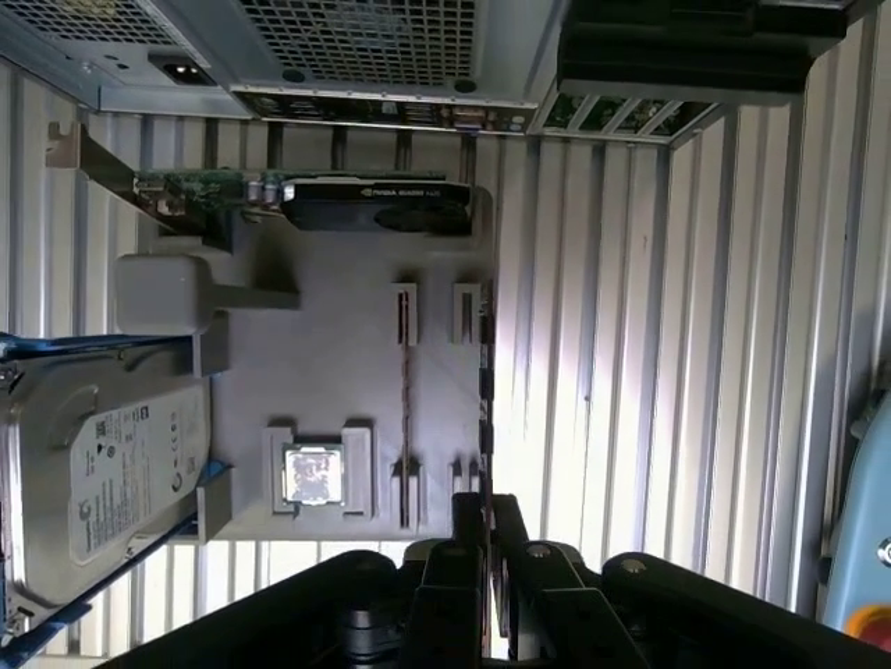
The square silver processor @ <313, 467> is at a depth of 33cm.
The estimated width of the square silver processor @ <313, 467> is 4cm.
